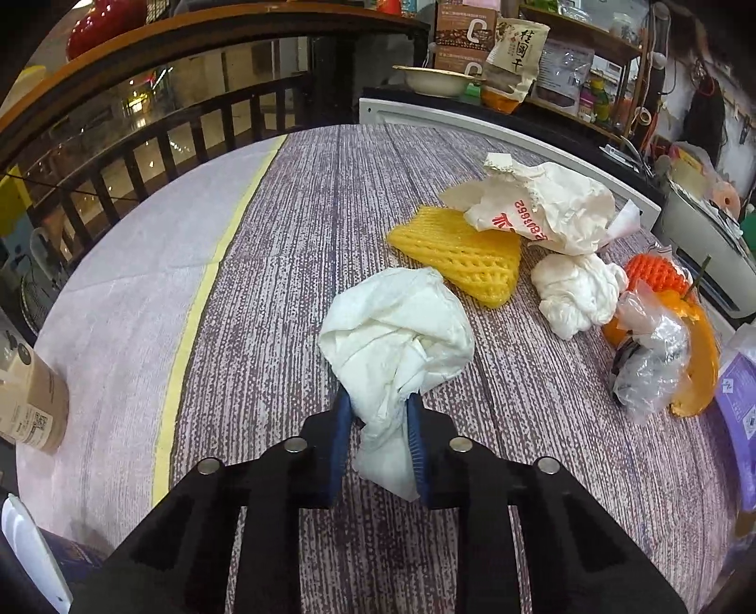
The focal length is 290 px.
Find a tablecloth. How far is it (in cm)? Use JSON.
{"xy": [283, 236], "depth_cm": 21.1}
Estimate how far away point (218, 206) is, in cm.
24.7
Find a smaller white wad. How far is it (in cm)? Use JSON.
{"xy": [576, 292], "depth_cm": 14.2}
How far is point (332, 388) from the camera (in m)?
0.136
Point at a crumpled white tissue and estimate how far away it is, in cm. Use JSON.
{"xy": [401, 330], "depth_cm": 12.1}
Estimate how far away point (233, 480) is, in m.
0.066
